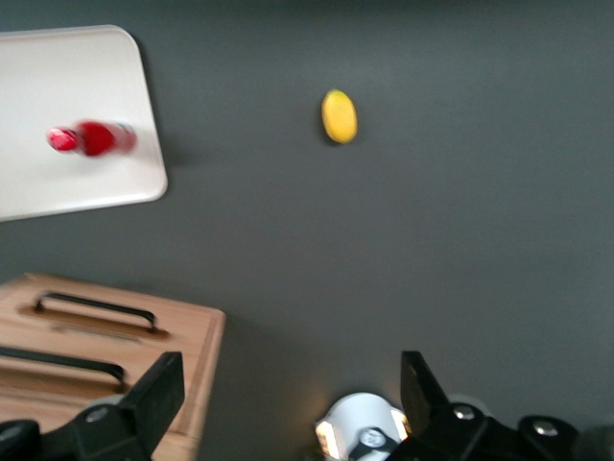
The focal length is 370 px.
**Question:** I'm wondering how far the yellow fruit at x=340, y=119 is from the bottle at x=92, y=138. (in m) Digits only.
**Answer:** 0.354

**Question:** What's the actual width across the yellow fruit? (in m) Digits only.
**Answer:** 0.056

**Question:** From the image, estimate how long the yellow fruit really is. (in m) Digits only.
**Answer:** 0.086

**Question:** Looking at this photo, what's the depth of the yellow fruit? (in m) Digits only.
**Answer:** 0.593

